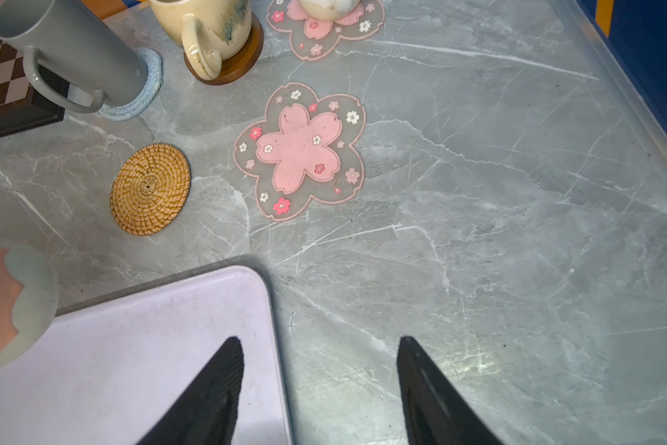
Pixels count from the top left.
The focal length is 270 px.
**Question:** Find the pink flower coaster @ x=294, y=149 in the image. Is the rattan coaster @ x=149, y=188 to the right or left of it?
(1) right
(2) left
**Answer:** (2) left

**Question:** I need the rattan coaster @ x=149, y=188 at the grey cup. Do I move it left or right in the picture?
(1) left
(2) right
**Answer:** (1) left

**Question:** gripper needs to close in on the grey cup — up or down in the frame?
(1) up
(2) down
**Answer:** (1) up

